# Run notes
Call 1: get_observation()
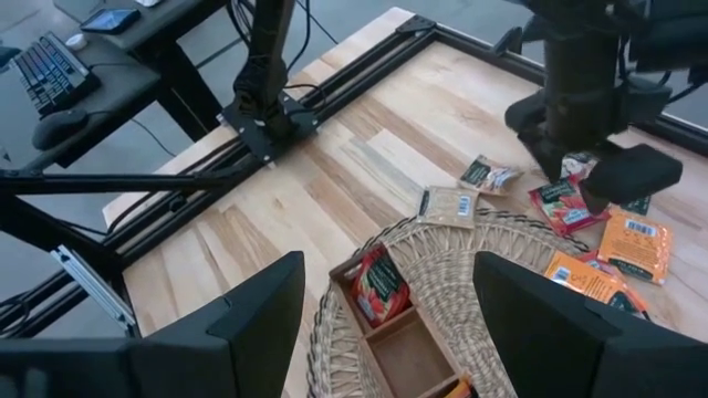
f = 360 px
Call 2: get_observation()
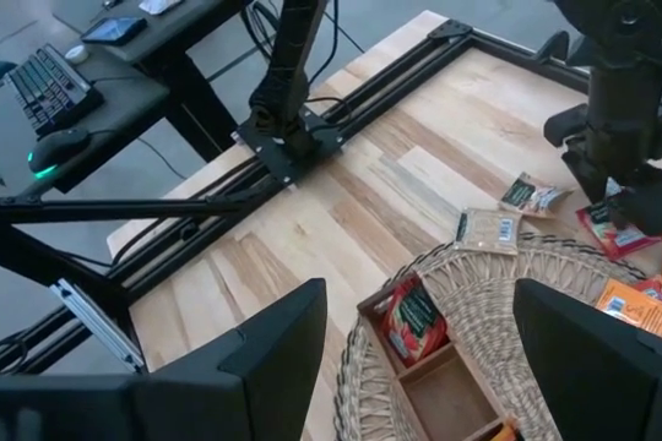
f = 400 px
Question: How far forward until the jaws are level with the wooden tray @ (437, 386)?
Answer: 22.6 centimetres

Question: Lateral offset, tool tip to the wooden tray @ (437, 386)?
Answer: Right by 4.5 centimetres

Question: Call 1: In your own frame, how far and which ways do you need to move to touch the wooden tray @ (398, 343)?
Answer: Right by 3.9 centimetres / down by 24.1 centimetres / forward by 23.0 centimetres

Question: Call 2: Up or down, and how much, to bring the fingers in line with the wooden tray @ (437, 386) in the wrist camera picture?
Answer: Down by 24.4 centimetres

